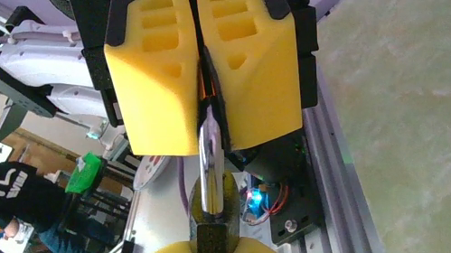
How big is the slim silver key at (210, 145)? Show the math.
Actual size ≈ 2.4 cm
Edges: (208, 107), (214, 215)
Apparent size = sqrt((214 - 208)^2 + (215 - 107)^2) = 108 px
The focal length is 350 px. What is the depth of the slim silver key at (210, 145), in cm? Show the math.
Distance from the camera = focal length * actual size / apparent size = 350 * 2.4 / 108 = 7.8 cm
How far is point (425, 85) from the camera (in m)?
0.334
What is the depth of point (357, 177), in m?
0.356
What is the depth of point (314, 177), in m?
0.397
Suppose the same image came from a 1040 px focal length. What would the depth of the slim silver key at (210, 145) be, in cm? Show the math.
Distance from the camera = focal length * actual size / apparent size = 1040 * 2.4 / 108 = 23.1 cm
